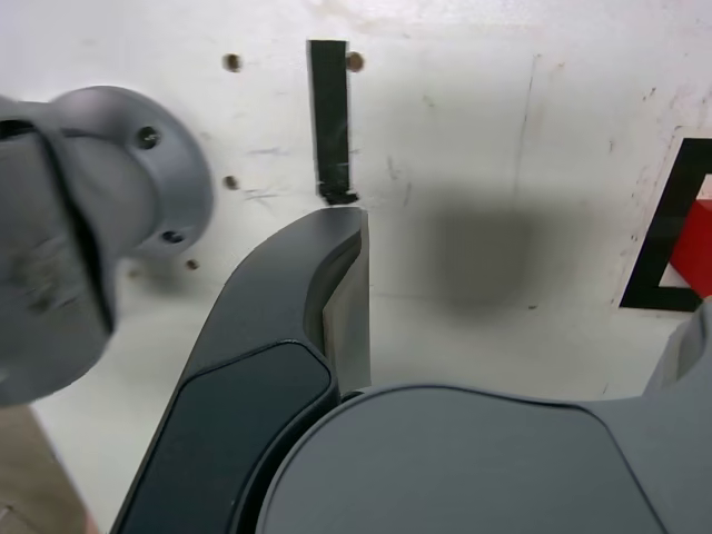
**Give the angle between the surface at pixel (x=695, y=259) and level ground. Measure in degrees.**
86

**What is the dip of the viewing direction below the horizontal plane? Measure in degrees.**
58

